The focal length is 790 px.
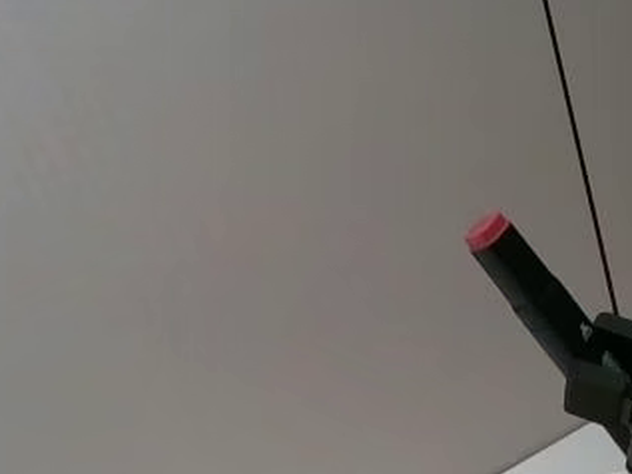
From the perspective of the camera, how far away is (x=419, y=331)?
20.10 inches

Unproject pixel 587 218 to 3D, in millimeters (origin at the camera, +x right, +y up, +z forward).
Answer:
(194, 14, 549)

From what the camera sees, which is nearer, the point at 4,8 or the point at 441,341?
the point at 4,8

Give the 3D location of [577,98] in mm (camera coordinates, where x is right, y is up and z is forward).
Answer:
(181, 96, 537)

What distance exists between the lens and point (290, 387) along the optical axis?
0.482 m

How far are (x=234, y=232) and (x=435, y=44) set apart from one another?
173mm

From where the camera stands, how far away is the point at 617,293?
566 mm

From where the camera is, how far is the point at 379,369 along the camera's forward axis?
503 mm

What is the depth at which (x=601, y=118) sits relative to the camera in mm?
546

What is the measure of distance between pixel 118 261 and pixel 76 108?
0.083 m

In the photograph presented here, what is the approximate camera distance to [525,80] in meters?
0.521

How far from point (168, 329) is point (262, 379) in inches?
2.56

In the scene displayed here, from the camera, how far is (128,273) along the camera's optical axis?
442mm

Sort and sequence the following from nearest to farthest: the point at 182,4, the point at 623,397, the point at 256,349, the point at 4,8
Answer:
1. the point at 623,397
2. the point at 4,8
3. the point at 182,4
4. the point at 256,349

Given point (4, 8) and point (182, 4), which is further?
point (182, 4)

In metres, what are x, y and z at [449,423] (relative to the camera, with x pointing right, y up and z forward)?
(0.092, -0.128, 0.526)

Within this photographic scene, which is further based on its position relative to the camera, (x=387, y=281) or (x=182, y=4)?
(x=387, y=281)

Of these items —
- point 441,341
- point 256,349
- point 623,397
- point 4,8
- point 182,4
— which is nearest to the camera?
point 623,397

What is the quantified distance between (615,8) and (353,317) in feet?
0.930

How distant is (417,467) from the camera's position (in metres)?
0.519

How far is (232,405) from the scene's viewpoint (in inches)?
18.49

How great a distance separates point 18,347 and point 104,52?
161 mm

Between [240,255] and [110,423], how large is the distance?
0.388 feet
